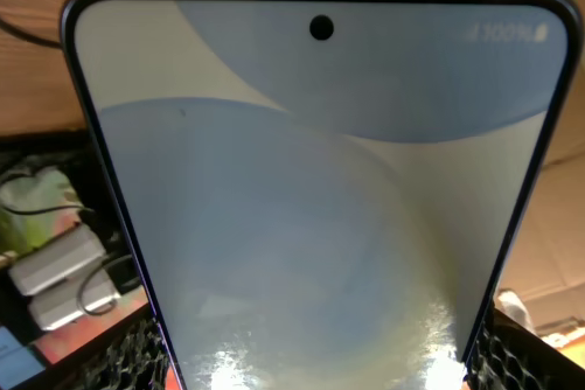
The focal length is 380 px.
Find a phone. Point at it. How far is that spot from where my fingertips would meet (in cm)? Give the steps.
Where the fingertips would meet: at (323, 323), depth ≈ 9.5 cm
Phone: at (321, 118), depth ≈ 6.0 cm
Ahead = object depth - fingertip depth = 6.0 - 9.5 = -3.5 cm
Right of the fingertips ≈ 0.0 cm
Down from the fingertips ≈ -4.5 cm
Straight-line distance = sqrt(ahead^2 + right^2 + down^2) = sqrt((-3.5)^2 + 0.0^2 + (-4.5)^2) = 5.7 cm
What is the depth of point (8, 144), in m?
0.406
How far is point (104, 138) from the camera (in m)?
0.062
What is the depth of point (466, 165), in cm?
6.4
